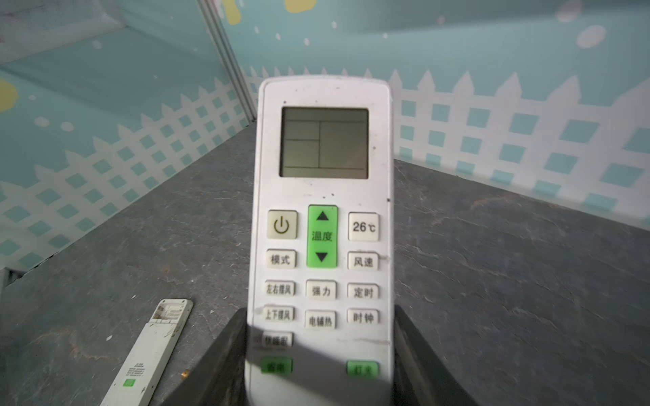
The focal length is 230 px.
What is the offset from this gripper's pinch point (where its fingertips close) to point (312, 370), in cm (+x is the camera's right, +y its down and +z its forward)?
(-0.1, 0.8, -1.4)

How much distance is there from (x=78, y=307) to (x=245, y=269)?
0.314 metres

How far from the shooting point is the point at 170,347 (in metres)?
0.311

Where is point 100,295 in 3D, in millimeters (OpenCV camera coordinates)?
(-396, 172, 411)

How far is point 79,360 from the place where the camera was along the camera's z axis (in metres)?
0.336

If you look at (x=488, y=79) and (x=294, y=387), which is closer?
(x=294, y=387)

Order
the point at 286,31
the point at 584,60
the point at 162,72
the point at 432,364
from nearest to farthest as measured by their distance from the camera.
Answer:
the point at 432,364, the point at 584,60, the point at 286,31, the point at 162,72

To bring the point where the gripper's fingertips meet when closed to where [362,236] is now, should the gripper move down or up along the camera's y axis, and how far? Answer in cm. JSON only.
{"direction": "up", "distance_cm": 3.6}

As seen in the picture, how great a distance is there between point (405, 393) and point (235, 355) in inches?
2.29

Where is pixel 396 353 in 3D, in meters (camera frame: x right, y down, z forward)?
(0.028, 0.055, 0.083)

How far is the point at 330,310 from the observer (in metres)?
0.083

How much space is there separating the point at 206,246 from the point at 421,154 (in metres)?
0.475

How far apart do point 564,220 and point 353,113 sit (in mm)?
409

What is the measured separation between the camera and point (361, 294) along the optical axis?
0.083 meters

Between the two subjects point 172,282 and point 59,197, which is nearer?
point 172,282

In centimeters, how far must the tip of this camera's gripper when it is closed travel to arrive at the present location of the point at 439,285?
26.5

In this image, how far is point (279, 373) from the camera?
3.18 inches

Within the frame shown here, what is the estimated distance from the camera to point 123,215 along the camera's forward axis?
1.886 ft

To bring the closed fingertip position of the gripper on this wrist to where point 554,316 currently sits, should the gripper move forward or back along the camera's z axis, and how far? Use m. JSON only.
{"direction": "forward", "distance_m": 0.156}

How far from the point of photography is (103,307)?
1.286 feet

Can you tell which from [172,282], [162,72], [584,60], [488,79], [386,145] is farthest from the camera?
[162,72]

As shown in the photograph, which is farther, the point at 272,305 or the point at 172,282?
the point at 172,282

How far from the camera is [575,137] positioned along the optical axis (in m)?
0.316

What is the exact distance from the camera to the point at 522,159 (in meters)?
0.373

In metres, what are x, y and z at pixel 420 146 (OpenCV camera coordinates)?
(0.214, -0.095, 0.484)

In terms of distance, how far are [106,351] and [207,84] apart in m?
0.676

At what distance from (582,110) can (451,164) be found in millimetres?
187
